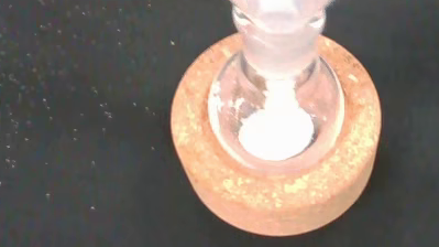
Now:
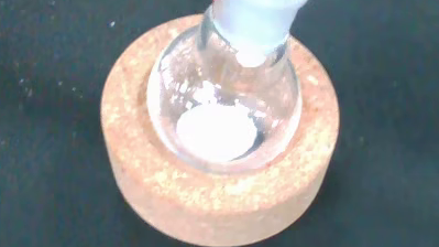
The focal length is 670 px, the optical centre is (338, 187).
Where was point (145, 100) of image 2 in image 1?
[208, 117]
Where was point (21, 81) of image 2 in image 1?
[101, 105]
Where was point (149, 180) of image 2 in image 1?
[218, 188]
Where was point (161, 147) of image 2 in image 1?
[225, 156]
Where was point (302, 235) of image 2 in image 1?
[358, 217]
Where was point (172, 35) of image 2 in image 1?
[224, 55]
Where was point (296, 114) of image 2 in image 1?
[340, 112]
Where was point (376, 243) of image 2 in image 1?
[427, 217]
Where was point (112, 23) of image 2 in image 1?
[172, 43]
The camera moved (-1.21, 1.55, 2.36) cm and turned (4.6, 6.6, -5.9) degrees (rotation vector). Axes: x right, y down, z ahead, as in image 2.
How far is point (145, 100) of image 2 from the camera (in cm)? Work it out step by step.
In image 1: (208, 117)
Lens distortion: small
With the camera's turn undone = (208, 117) rotated by (-4.6, -6.6, 5.9) degrees = (132, 152)
Shift in y = 152 - 100 = 52 px
Pixels from centre = 152 - 187 = -35 px
Depth = (focal length × move down - pixels from centre × move ahead) / shift = (670 × 1.55 - (-35) × 2.36) / 52 = (1038.5 - (-82.6)) / 52 = 1121.1 / 52 = 21.6 cm
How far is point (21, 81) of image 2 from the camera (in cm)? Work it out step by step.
In image 1: (101, 105)
Lens distortion: small
With the camera's turn undone = (101, 105) rotated by (-4.6, -6.6, 5.9) degrees = (20, 128)
Shift in y = 128 - 81 = 47 px
Pixels from centre = 128 - 187 = -59 px
Depth = (focal length × move down - pixels from centre × move ahead) / shift = (670 × 1.55 - (-59) × 2.36) / 47 = (1038.5 - (-139.24)) / 47 = 1177.74 / 47 = 25.1 cm
